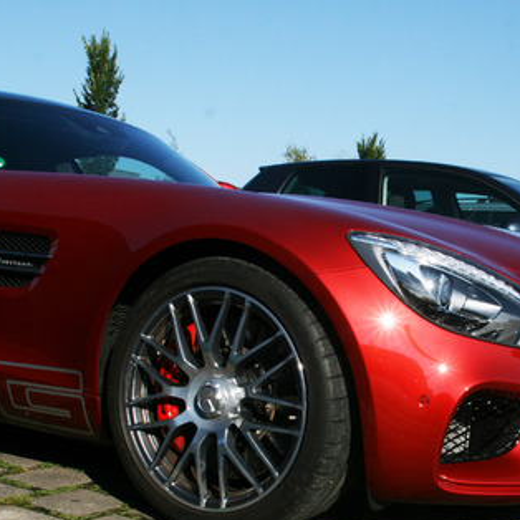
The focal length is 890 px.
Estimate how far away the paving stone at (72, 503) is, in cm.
302.7
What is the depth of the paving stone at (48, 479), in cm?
331.8
